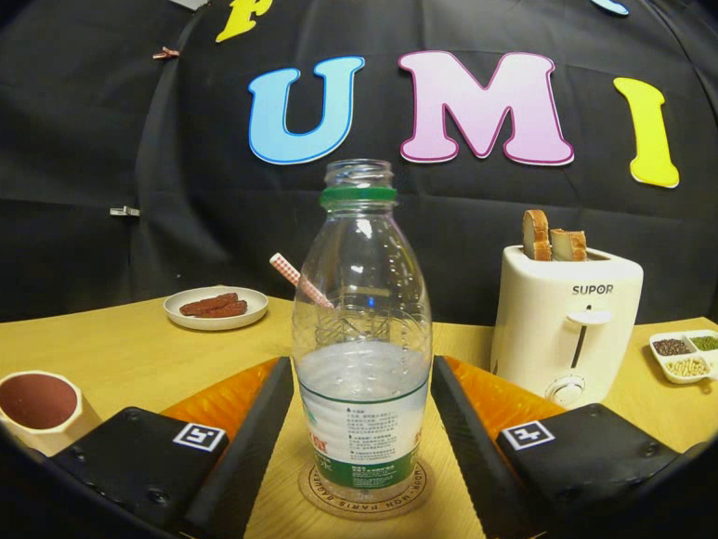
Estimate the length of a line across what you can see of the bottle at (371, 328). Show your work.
Physical size ≈ 5.8 cm
Opposite edges: (291, 333), (431, 326)
Apparent size = sqrt((431 - 291)^2 + (333 - 326)^2) = 140 px
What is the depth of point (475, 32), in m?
0.529
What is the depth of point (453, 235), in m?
0.577
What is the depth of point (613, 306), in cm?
18.4
